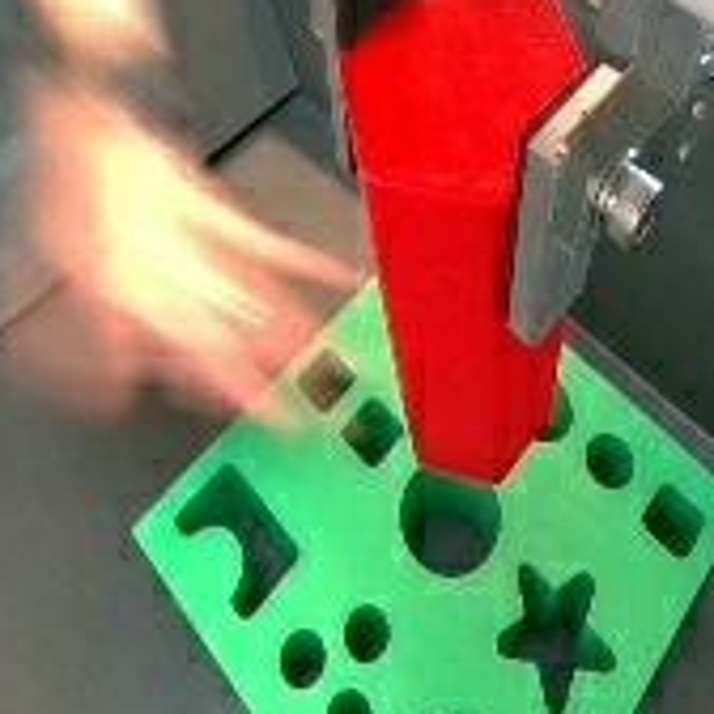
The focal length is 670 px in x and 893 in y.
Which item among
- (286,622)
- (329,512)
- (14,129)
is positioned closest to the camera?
(286,622)

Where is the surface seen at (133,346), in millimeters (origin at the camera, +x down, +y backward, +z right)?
(-6, -476, -155)

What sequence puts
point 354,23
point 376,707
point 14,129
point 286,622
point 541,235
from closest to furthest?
point 541,235 < point 354,23 < point 376,707 < point 286,622 < point 14,129

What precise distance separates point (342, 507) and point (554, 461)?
0.116 m

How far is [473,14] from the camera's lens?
14.1 cm

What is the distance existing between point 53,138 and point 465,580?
0.385m

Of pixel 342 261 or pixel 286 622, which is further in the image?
pixel 342 261

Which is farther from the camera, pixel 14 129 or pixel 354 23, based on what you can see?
pixel 14 129

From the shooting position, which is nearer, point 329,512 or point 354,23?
point 354,23

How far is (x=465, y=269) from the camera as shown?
133 mm

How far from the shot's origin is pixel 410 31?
0.463 feet

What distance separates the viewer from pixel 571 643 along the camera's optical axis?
35.1cm

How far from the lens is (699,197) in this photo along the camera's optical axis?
1.115 ft

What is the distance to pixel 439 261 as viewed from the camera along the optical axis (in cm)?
13.4

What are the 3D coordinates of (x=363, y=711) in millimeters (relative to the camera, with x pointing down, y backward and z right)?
(128, -319, 3)

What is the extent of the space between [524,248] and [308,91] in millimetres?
492

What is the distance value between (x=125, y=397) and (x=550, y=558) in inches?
11.34

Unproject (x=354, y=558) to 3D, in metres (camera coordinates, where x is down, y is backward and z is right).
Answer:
(0.077, -0.339, -0.001)

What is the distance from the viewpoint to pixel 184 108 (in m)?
0.537

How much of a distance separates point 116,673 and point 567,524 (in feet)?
0.823

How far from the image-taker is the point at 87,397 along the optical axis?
18.08 inches

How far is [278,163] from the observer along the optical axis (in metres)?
0.552

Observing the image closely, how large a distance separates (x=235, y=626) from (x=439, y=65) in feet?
0.827
